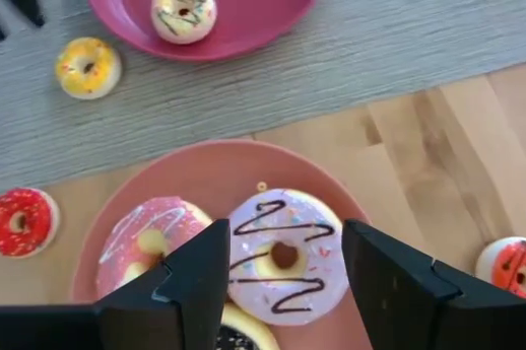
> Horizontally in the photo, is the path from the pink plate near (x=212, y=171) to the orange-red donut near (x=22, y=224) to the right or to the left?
left
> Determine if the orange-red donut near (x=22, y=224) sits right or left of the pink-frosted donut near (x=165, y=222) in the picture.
left
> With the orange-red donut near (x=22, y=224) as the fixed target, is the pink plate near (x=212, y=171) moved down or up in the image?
down
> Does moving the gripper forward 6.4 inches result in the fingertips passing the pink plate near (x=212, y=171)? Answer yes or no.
Yes
